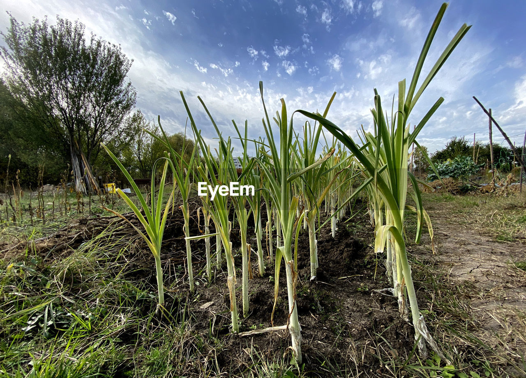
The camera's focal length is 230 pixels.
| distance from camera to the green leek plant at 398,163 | 55.0 cm. |
